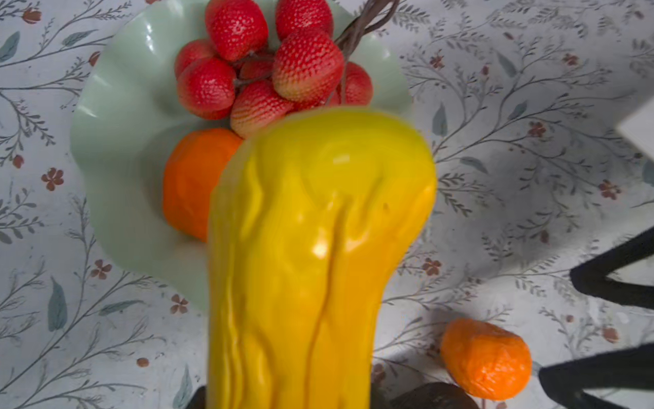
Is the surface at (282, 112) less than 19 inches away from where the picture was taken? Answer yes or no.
Yes.
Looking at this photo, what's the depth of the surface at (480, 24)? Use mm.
367
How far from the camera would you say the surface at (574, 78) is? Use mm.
368
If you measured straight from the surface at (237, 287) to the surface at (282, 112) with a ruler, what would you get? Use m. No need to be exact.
0.15
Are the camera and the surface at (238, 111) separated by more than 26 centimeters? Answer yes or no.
No.
